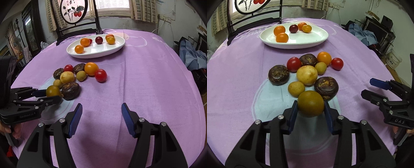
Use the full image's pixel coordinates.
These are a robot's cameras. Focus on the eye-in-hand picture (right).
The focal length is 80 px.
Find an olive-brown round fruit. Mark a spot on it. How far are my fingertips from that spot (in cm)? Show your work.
Where the fingertips would meet: pixel (310, 102), depth ≈ 13.1 cm
Olive-brown round fruit: pixel (310, 103), depth ≈ 9.9 cm
Ahead = object depth - fingertip depth = 9.9 - 13.1 = -3.2 cm
Right of the fingertips ≈ 0.1 cm
Down from the fingertips ≈ -0.7 cm
Distance = sqrt(ahead^2 + right^2 + down^2) = sqrt((-3.2)^2 + 0.1^2 + (-0.7)^2) = 3.3 cm
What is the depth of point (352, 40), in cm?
33.1
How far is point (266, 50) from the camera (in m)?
0.198
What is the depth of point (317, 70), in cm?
16.1
